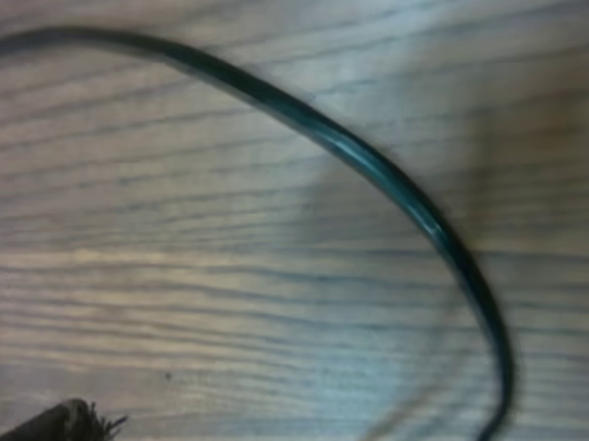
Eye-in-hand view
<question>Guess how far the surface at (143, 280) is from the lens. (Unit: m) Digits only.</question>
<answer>0.198</answer>
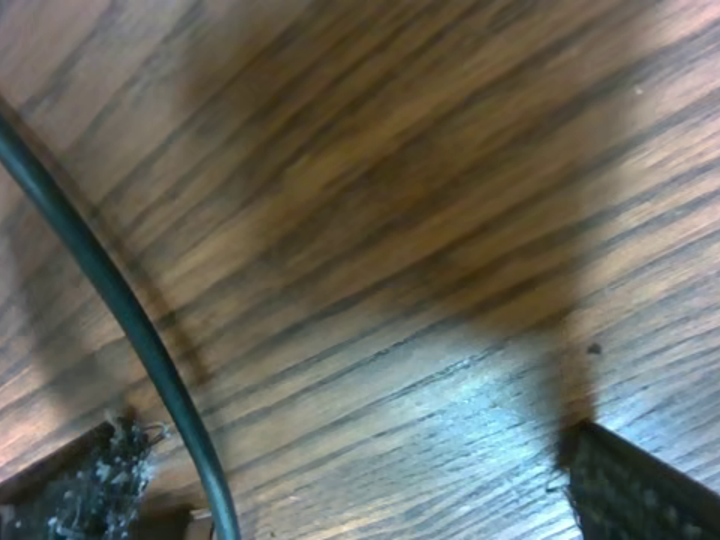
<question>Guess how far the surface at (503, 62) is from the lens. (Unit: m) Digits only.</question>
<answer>0.067</answer>
